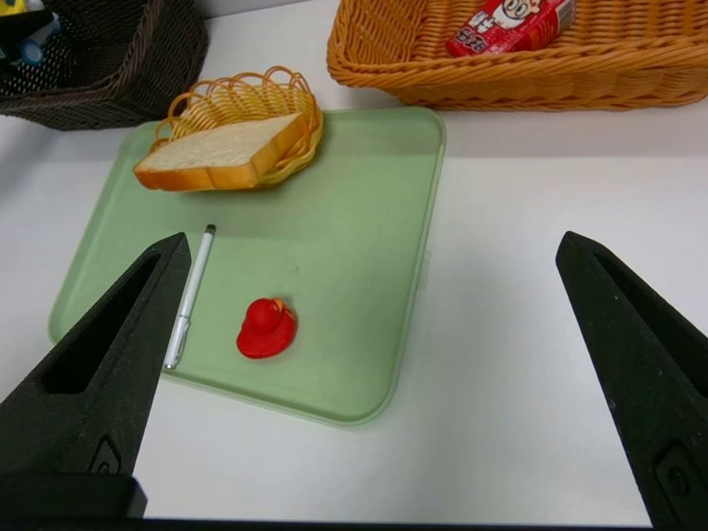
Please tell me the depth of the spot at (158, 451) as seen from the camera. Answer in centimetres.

About 39 centimetres

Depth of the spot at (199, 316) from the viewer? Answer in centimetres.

About 42 centimetres

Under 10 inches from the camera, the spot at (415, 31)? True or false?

False

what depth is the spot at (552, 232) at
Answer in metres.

About 0.34 metres

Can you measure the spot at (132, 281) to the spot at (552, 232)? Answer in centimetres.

About 31 centimetres

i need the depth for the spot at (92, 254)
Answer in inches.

About 20 inches

